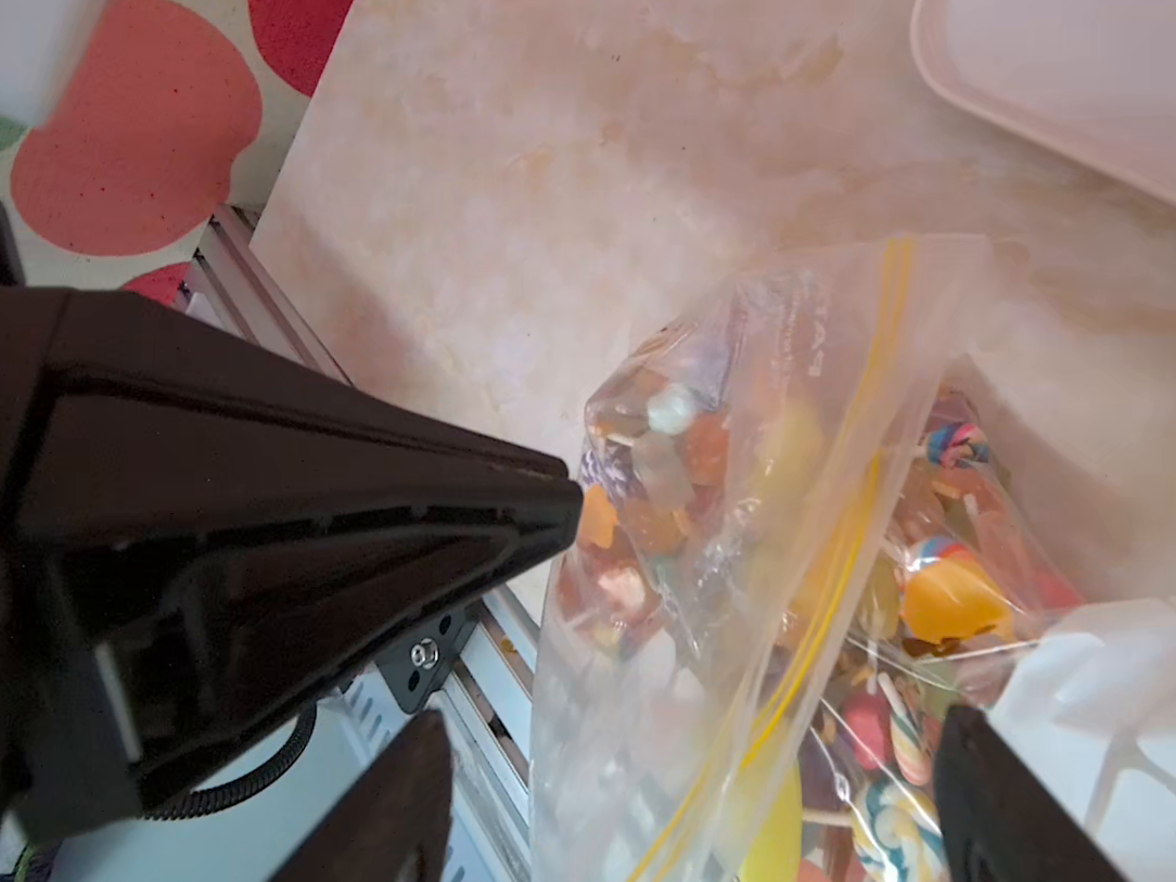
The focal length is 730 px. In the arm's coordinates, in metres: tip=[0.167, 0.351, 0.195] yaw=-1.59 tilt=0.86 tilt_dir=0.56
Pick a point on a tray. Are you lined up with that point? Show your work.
Tray: at (1082, 18)
Spot straight below the gripper: (928, 635)
Gap right in the picture: about 0.049 m
Gap up in the picture: about 0.186 m
Picture right, in the arm's axes = (cos(yaw), sin(yaw)) = (cos(-1.59), sin(-1.59)) = (-0.019, -1.000)
Picture up, in the arm's axes = (-sin(yaw), cos(yaw)) = (1.000, -0.019)
Move = gap right * picture right + gap up * picture up = 0.049 * (-0.019, -1.000) + 0.186 * (1.000, -0.019) = (0.185, -0.053) m
New position = tip + move = (0.167, 0.351) + (0.185, -0.053) = (0.352, 0.298) m
Length of the move = sqrt(0.185^2 + (-0.053)^2) = 0.192 m
Lined up (within 0.02 m)? 0.192 >= 0.02, so no
